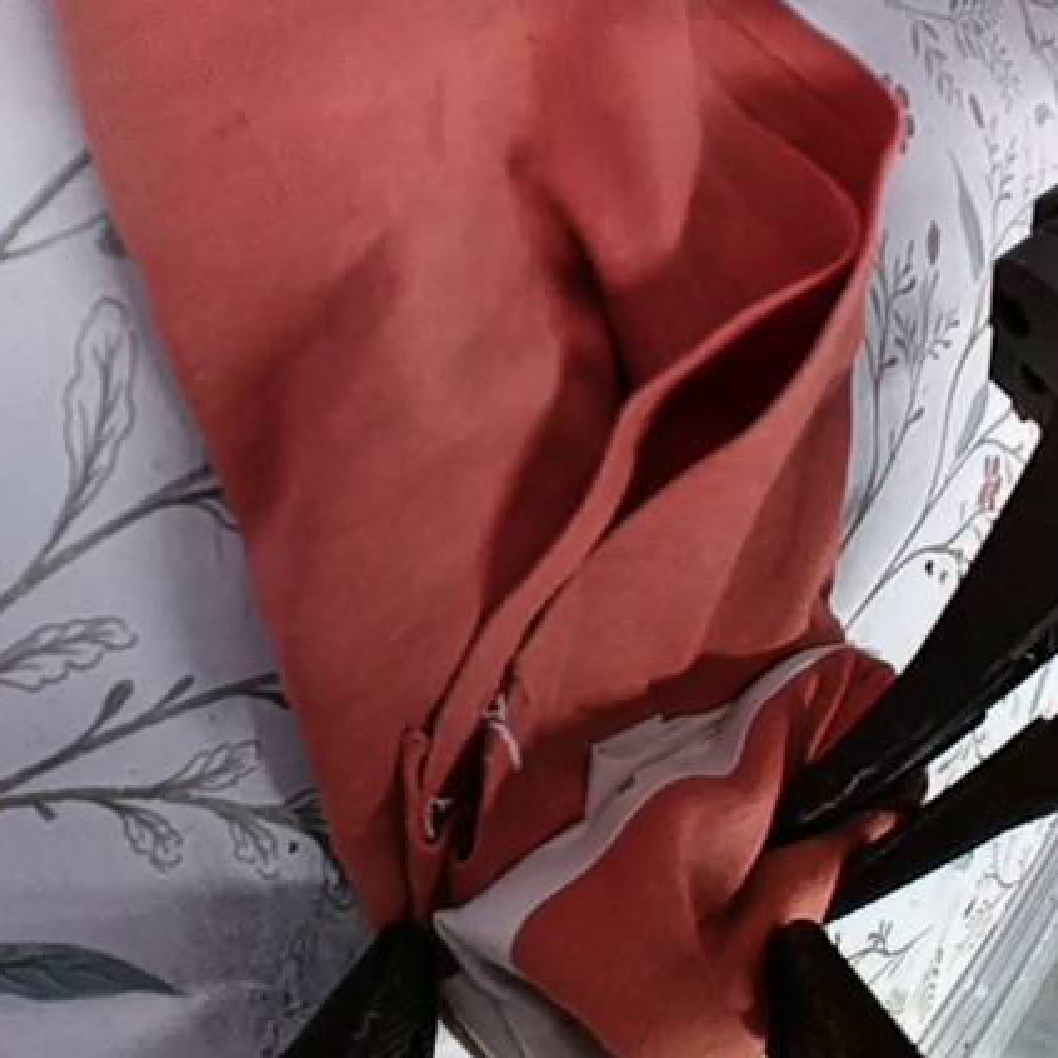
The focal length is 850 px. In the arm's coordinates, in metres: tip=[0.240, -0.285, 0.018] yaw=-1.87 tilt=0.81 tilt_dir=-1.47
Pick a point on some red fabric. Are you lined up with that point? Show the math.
Red fabric: pixel (496, 226)
Going straight down, the gripper lands at: (600, 960)
Gap right in the image ≈ -0.007 m
Gap up in the image ≈ 0.083 m
Image right, in the arm's axes = (cos(yaw), sin(yaw)) = (cos(-1.87), sin(-1.87)) = (-0.295, -0.956)
Image up, in the arm's axes = (-sin(yaw), cos(yaw)) = (0.956, -0.295)
Move = gap right × image right + gap up × image up = -0.007 × (-0.295, -0.956) + 0.083 × (0.956, -0.295) = (0.081, -0.018) m
New position = tip + move = (0.240, -0.285) + (0.081, -0.018) = (0.321, -0.303) m
Distance to move = √(0.081² + (-0.018)²) = 0.083 m
Lined up (within 0.02 m)? 0.083 ≥ 0.02, so no
